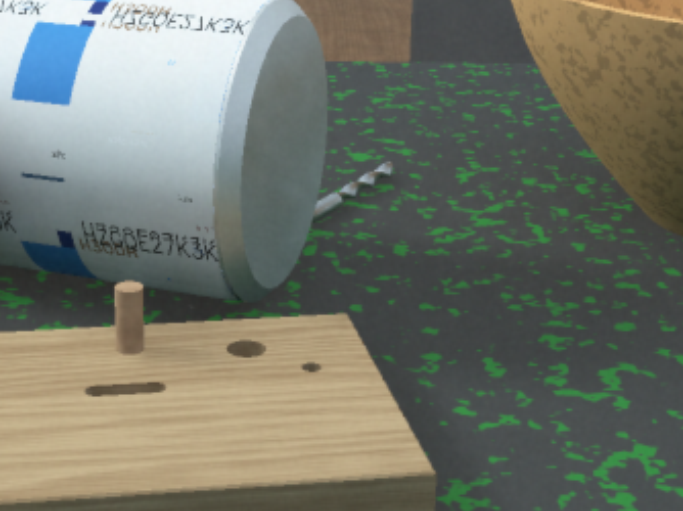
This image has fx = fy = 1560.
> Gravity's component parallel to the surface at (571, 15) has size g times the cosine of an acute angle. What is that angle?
approx. 12°
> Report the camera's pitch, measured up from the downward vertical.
approx. 69°
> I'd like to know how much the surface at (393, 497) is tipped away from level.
approx. 90°
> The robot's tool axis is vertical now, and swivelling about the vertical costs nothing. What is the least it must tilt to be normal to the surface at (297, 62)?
approx. 90°
